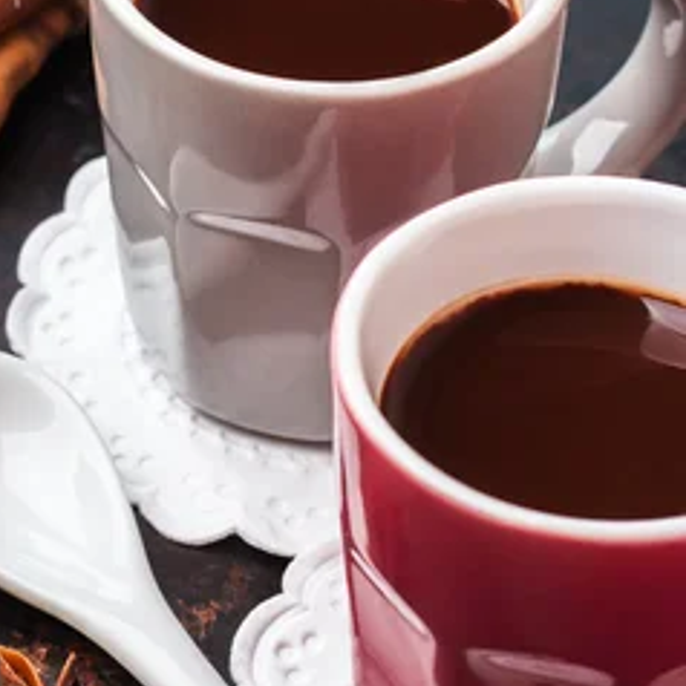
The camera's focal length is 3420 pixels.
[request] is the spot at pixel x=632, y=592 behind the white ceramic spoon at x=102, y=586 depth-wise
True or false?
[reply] False
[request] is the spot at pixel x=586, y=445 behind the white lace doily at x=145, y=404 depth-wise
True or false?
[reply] False
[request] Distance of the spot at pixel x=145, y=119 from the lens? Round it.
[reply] 44 centimetres
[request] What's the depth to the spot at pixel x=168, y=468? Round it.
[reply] 46 centimetres
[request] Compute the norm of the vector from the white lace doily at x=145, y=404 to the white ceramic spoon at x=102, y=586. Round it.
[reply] 4 centimetres
